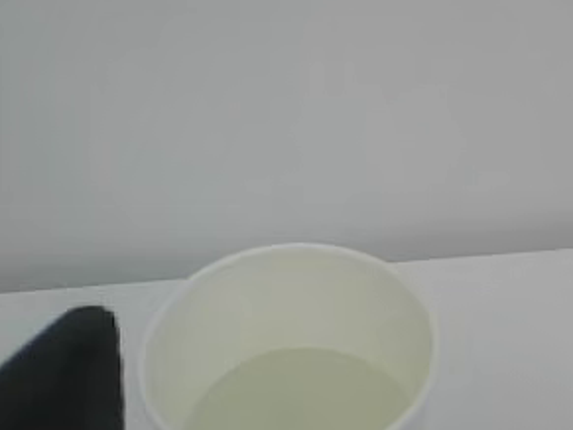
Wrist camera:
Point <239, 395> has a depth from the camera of 0.299 m.
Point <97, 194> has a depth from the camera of 0.487 m.
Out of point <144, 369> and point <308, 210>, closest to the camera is point <144, 369>.
